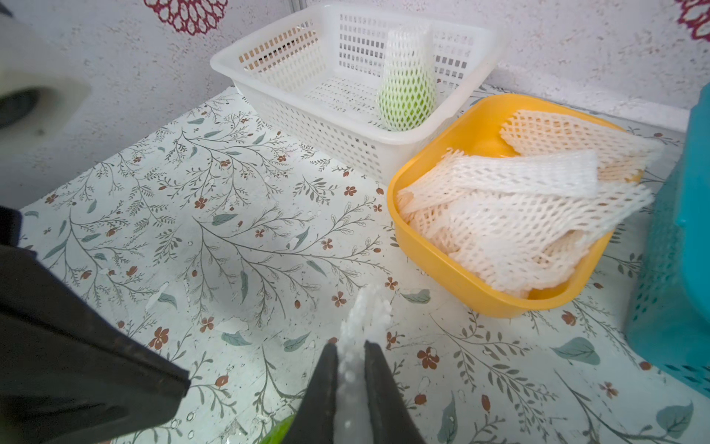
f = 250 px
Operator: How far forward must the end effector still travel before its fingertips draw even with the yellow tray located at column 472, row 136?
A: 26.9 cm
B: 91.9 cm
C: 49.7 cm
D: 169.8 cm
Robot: A
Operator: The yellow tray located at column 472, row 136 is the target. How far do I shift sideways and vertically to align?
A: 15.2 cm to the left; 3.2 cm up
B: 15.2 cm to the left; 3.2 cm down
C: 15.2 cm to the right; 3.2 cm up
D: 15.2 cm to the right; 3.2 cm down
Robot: C
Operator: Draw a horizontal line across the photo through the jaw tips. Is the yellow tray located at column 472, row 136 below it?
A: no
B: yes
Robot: A
